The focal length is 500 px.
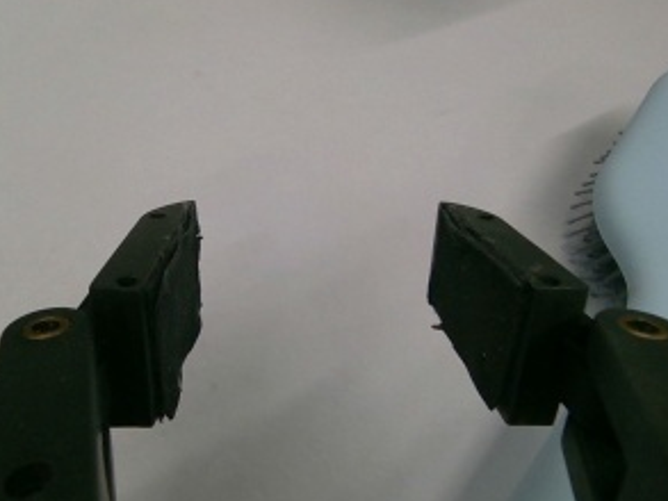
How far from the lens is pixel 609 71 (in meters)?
0.269

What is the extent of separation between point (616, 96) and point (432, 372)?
0.186m

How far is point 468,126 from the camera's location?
0.227 metres

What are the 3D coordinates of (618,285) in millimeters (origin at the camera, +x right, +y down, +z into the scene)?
(104, 13, 192)

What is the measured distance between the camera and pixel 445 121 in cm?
22.6

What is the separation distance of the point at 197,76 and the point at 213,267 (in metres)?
0.100

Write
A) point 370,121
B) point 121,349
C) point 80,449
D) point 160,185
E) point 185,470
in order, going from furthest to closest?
point 370,121 > point 160,185 > point 185,470 > point 121,349 > point 80,449

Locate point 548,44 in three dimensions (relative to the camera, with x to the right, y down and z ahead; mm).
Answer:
(114, -111, 274)

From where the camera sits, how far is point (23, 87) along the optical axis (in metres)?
0.194

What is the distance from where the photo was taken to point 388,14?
266 millimetres

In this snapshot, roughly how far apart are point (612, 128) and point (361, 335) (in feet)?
0.550

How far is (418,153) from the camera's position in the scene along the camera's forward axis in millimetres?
212

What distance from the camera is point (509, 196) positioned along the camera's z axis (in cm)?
20.7

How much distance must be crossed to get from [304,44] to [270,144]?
0.236ft

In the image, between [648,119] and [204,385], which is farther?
[648,119]

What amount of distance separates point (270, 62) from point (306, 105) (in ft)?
0.108

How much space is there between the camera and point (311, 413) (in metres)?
0.145

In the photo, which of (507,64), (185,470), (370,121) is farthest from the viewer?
(507,64)

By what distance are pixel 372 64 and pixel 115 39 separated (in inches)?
4.84

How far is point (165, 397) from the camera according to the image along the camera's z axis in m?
0.078

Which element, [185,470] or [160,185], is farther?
[160,185]

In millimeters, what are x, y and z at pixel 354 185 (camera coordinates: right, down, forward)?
(7, -26, 196)
